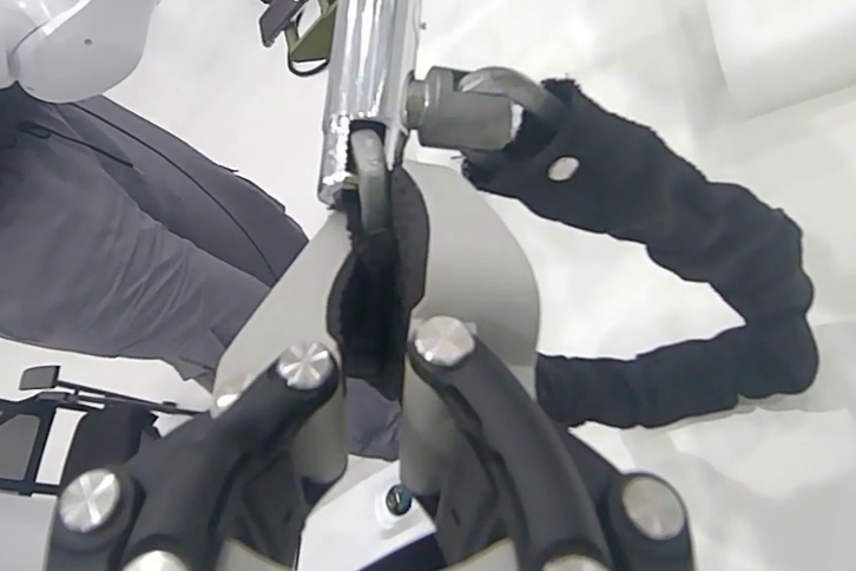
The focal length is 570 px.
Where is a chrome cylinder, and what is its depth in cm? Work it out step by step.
Location: (374, 45)
Opposite edges: (328, 80), (406, 91)
Span in the image = √((406 - 328)² + (91 - 80)²) = 79 px
True span ≈ 1.7 cm
Distance from the camera = focal length × true span / span in the image = 570 × 1.7 / 79 = 12.3 cm
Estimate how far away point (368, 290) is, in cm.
11.3
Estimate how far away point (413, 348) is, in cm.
8.5
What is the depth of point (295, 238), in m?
1.099
